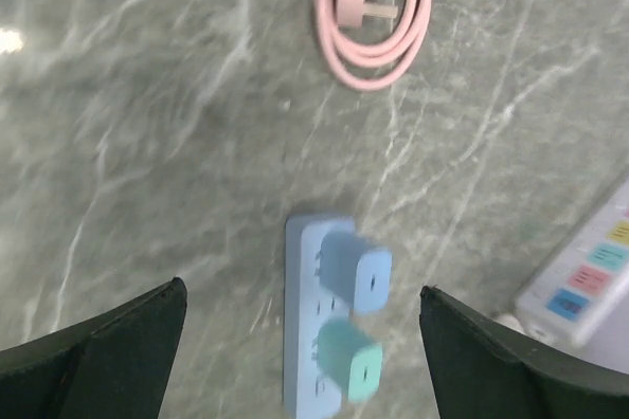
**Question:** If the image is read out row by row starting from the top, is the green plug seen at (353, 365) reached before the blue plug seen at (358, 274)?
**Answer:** no

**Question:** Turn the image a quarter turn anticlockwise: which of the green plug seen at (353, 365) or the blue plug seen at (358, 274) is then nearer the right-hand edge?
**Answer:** the green plug

